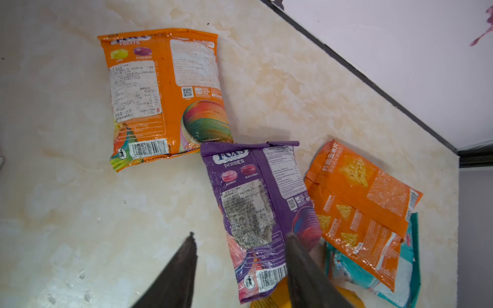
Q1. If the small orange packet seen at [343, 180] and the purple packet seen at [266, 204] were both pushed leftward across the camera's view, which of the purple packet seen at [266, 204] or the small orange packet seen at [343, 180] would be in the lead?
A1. The purple packet.

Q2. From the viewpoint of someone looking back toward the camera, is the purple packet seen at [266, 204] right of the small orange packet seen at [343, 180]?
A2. Yes.

